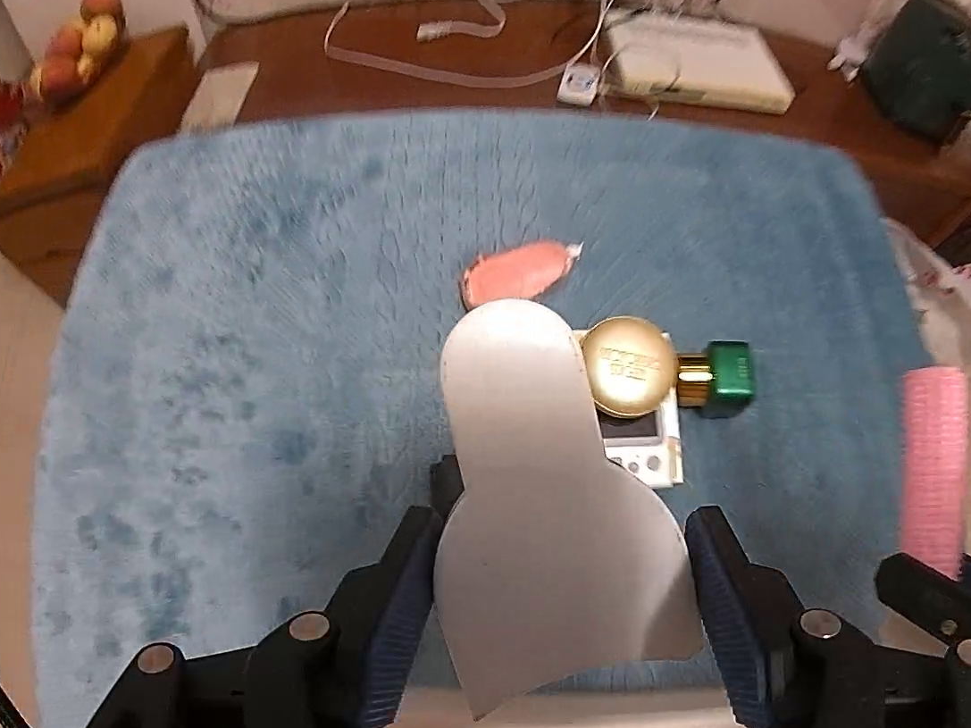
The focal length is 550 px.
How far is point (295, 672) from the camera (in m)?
0.063
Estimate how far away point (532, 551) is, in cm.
10.2
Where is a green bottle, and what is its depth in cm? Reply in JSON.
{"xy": [724, 377], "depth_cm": 29.2}
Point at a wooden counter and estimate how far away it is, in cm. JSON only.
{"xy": [357, 91], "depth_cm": 78.3}
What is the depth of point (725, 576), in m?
0.088
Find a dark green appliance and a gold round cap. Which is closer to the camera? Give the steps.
Dark green appliance: pixel (928, 58), depth ~ 77.6 cm
Gold round cap: pixel (628, 367), depth ~ 28.1 cm
Depths: 28.1 < 77.6
Closer to the camera: gold round cap
